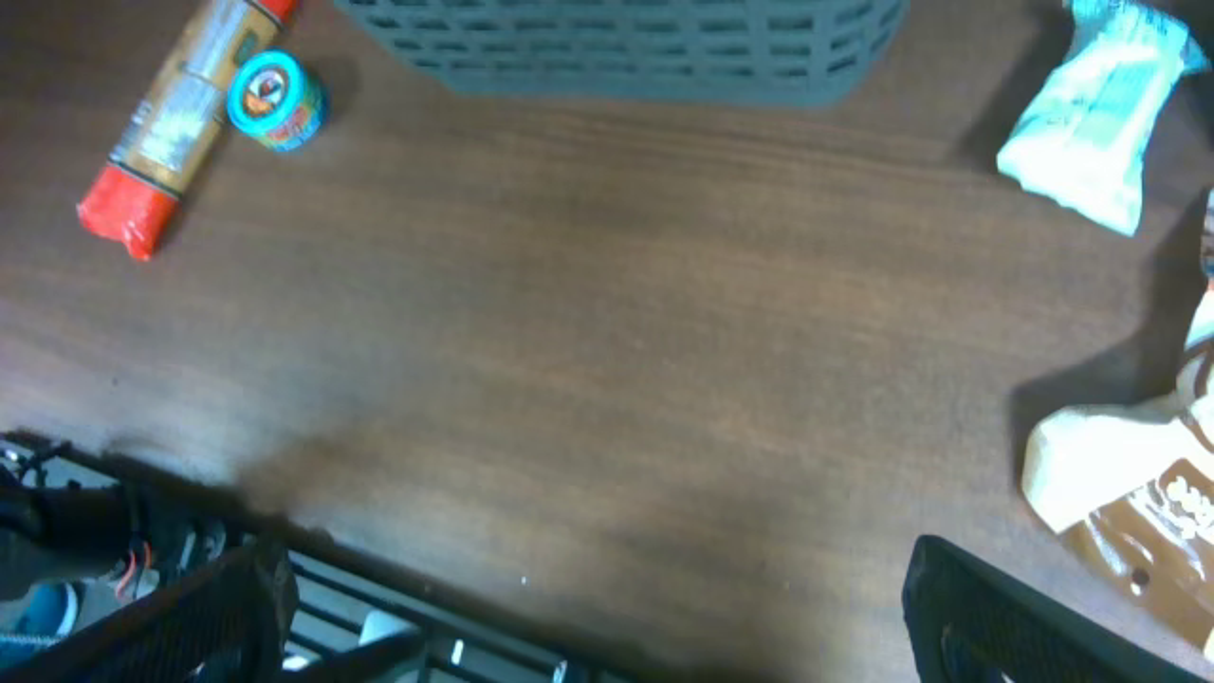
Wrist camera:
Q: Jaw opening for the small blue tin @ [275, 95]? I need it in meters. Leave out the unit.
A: 0.085
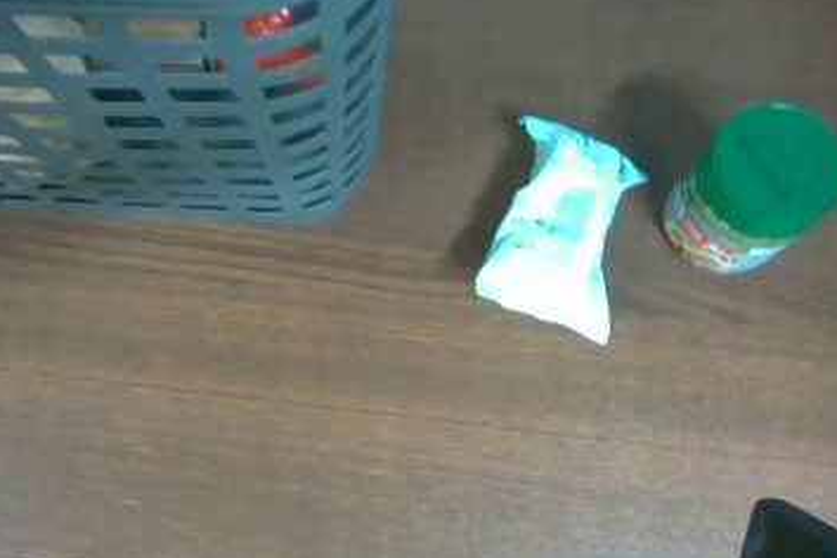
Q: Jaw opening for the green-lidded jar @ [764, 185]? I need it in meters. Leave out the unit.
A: 0.060
